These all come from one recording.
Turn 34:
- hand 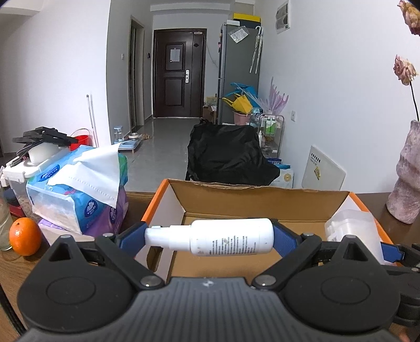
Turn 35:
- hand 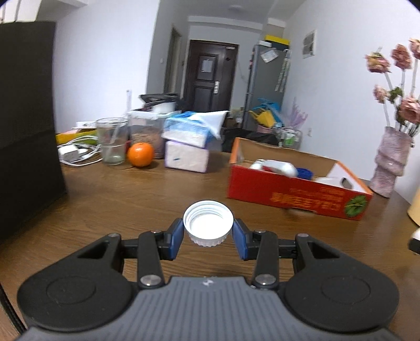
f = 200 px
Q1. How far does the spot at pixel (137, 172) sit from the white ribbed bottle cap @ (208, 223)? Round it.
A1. 0.3 m.

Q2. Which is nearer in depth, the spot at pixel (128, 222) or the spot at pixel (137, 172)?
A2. The spot at pixel (128, 222).

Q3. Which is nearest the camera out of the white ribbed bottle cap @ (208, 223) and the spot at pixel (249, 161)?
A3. The white ribbed bottle cap @ (208, 223).

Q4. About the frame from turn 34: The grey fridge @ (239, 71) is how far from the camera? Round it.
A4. 2.4 m.

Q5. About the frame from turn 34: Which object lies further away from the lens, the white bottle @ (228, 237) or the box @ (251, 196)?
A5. The box.

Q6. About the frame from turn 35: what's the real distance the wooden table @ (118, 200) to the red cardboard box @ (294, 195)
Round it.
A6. 0.3 m.

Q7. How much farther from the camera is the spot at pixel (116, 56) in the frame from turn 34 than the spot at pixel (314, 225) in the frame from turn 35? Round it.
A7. 1.8 m.

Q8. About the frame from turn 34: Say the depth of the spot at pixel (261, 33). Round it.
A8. 2.1 m.

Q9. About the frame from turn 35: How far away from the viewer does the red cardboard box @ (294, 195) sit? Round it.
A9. 0.3 m.

